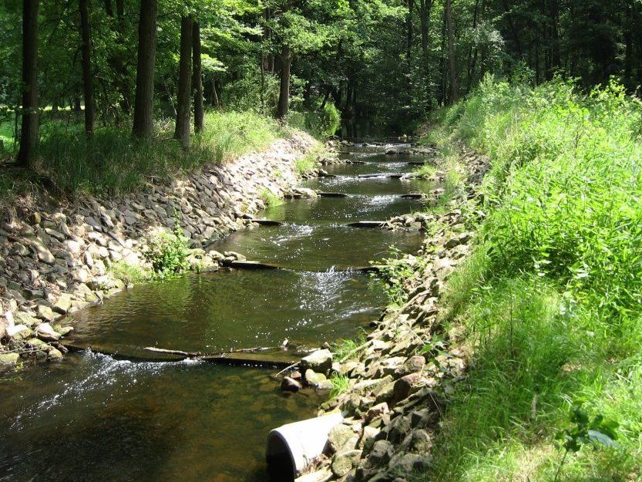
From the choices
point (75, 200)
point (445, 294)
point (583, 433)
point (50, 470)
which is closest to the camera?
point (583, 433)

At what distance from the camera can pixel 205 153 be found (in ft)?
43.3

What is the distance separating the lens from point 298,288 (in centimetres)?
798

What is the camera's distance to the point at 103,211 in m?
9.02

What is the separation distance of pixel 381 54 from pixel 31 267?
35641mm

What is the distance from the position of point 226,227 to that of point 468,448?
30.5 ft

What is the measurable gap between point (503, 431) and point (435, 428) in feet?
1.58

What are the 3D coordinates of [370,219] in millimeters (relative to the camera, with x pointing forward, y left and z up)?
(12259, -1164, 508)

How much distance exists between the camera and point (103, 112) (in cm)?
1487

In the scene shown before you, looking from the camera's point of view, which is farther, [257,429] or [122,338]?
[122,338]

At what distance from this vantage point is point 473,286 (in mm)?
4648

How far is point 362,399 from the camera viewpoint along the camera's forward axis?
420cm

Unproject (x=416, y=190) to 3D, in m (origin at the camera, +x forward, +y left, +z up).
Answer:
(15.31, -2.82, 1.48)

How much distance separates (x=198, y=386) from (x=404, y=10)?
26498 millimetres

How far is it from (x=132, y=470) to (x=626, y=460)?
3.38 meters

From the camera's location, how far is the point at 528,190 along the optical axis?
5.14 meters

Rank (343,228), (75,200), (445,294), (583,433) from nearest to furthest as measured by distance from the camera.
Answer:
(583,433)
(445,294)
(75,200)
(343,228)

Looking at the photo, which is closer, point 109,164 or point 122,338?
point 122,338

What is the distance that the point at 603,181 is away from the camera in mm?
5039

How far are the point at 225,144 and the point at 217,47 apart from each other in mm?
5606

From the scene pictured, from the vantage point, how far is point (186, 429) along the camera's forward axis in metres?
4.55

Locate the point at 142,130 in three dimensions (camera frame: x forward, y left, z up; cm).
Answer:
(1144, 387, 239)

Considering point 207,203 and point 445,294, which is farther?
point 207,203
